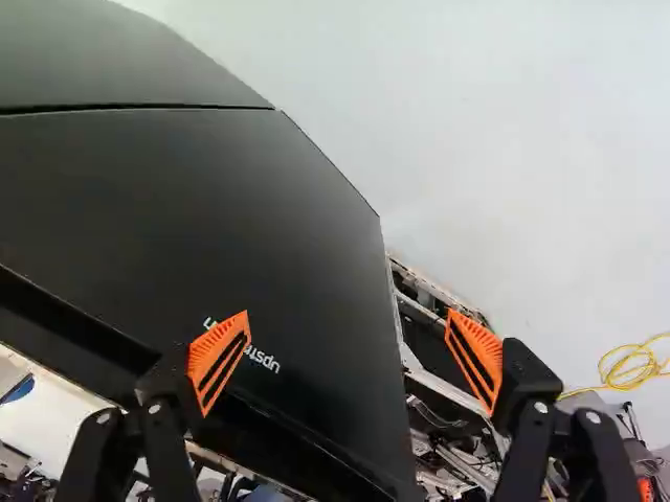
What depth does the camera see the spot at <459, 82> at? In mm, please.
694

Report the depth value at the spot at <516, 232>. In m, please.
0.894

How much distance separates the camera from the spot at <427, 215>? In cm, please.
88.5

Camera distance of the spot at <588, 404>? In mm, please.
1196

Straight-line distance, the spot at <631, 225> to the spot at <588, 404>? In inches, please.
36.4

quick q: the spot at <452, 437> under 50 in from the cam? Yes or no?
Yes.

